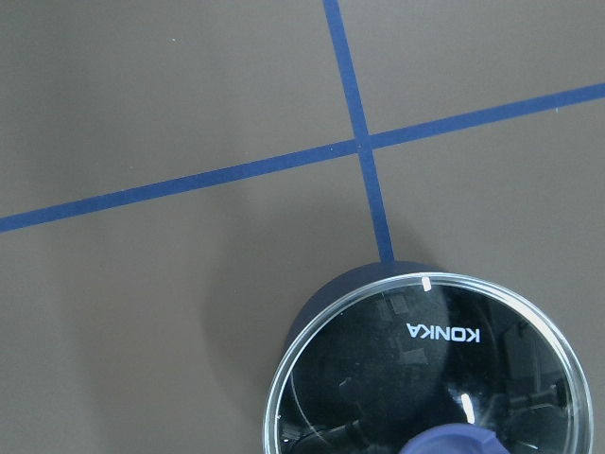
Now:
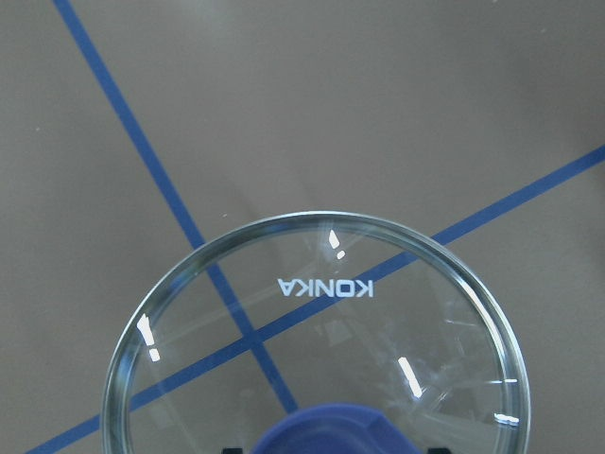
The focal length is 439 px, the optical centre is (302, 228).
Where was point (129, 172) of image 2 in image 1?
out of view
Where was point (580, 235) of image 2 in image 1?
[178, 252]
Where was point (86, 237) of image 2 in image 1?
out of view
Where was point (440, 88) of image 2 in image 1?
[66, 64]
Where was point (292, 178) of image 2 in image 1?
out of view
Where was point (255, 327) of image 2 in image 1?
out of view
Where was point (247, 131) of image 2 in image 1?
out of view
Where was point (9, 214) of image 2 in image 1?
out of view
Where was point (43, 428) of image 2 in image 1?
out of view
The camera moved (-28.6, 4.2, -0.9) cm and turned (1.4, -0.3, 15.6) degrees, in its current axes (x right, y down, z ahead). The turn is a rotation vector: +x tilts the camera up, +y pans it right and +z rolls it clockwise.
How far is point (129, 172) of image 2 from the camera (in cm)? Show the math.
In image 1: out of view, so can't triangulate
Estimated depth ~ 31.5 cm
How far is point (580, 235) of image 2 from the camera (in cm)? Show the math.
In image 1: (178, 252)
Lens distortion: small
With the camera's turn undone = (178, 252) rotated by (-1.4, 0.3, -15.6) degrees = (193, 295)
Parallax in x = 193 - 580 = -387 px
Pixels from centre = 193 - 302 = -109 px
Depth = (focal length * move right - pixels from centre * move ahead) / parallax = (439 * (-28.6) - (-109) * (-0.9)) / (-387) = (-12555.4 - 98.1) / (-387) = -12653.5 / (-387) = 32.7 cm
